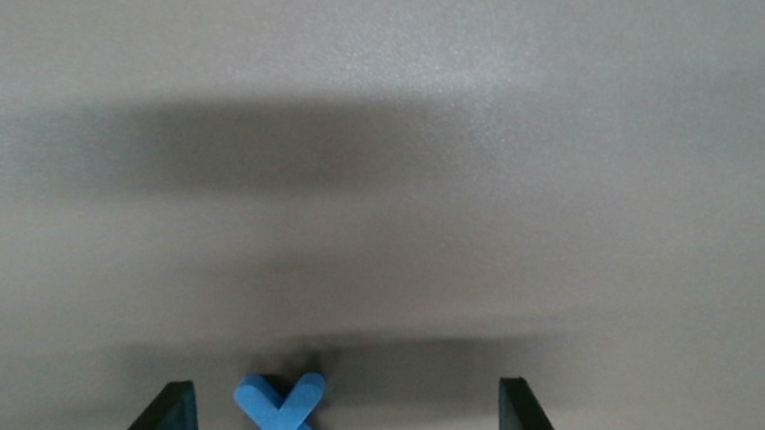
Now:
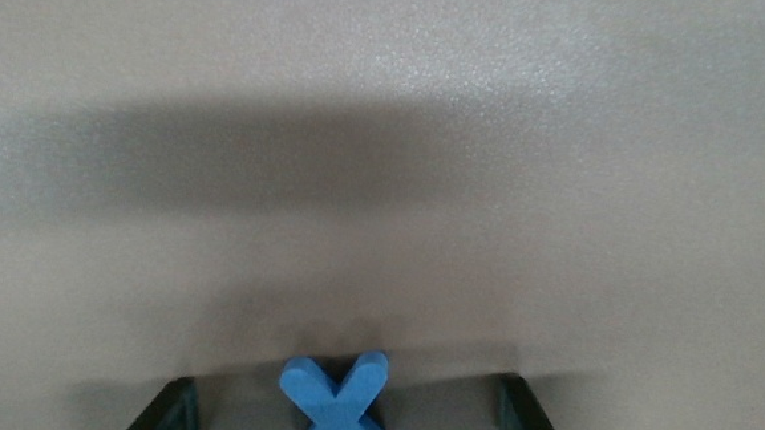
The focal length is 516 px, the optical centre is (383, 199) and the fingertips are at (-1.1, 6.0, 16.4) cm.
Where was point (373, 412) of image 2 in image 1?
[311, 420]
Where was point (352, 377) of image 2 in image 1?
[293, 395]
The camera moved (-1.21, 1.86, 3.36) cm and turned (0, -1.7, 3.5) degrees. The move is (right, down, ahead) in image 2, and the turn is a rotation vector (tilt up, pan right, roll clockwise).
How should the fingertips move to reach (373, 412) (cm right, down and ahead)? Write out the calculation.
Match in image 1: (311, 420)
Lens distortion: small
Without the rotation = (311, 420) rotated by (0, 1.7, -3.5) degrees = (340, 423)
Parallax in x = 340 − 373 = -33 px
Pixels from centre = 340 − 383 = -43 px
Depth = (focal length × move right − pixels from centre × move ahead) ÷ parallax = (516 × (-1.21) − (-43) × 3.36) ÷ (-33) = (-624.36 − (-144.48)) ÷ (-33) = -479.88 ÷ (-33) = 14.5 cm
Right of the camera = (x − centre x) × depth ÷ focal length = (373 − 383) × 14.5 ÷ 516 = -0.3 cm
Down from the camera = (y − centre y) × depth ÷ focal length = (412 − 199) × 14.5 ÷ 516 = 6.0 cm
From the fingertips = (right, down, depth) − fingertips = (-0.3, 6.0, 14.5) − (-1.1, 6.0, 16.4) = (0.8, 0.0, -1.9) cm
Would closing now pinch that exact spot? yes
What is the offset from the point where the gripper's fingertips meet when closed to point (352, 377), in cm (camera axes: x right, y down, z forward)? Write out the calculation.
Match in image 1: (293, 395)
Lens distortion: small
Without the rotation = (293, 395) rotated by (0, 1.7, -3.5) degrees = (321, 399)
Parallax in x = 321 − 352 = -31 px
Pixels from centre = 321 − 383 = -62 px
Depth = (focal length × move right − pixels from centre × move ahead) ÷ parallax = (516 × (-1.21) − (-62) × 3.36) ÷ (-31) = (-624.36 − (-208.32)) ÷ (-31) = -416.04 ÷ (-31) = 13.4 cm
Right of the camera = (x − centre x) × depth ÷ focal length = (352 − 383) × 13.4 ÷ 516 = -0.8 cm
Down from the camera = (y − centre y) × depth ÷ focal length = (377 − 199) × 13.4 ÷ 516 = 4.6 cm
From the fingertips = (right, down, depth) − fingertips = (-0.8, 4.6, 13.4) − (-1.1, 6.0, 16.4) = (0.3, -1.4, -3.0) cm
Would closing now pinch that exact spot? maybe
